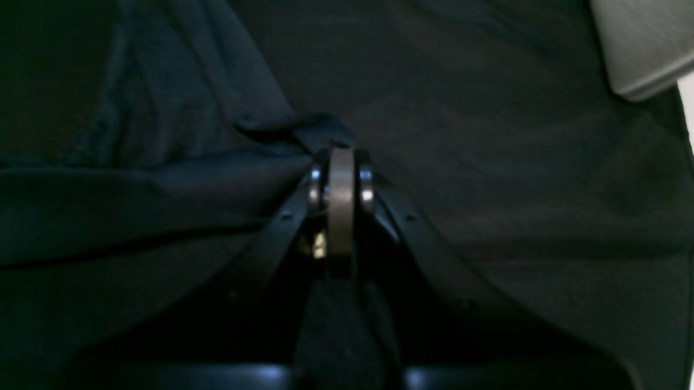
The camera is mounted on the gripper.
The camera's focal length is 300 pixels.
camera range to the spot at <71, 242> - 14.7 cm
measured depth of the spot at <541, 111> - 21.6 cm
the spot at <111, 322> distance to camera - 14.5 cm
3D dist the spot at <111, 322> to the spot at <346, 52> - 20.8 cm
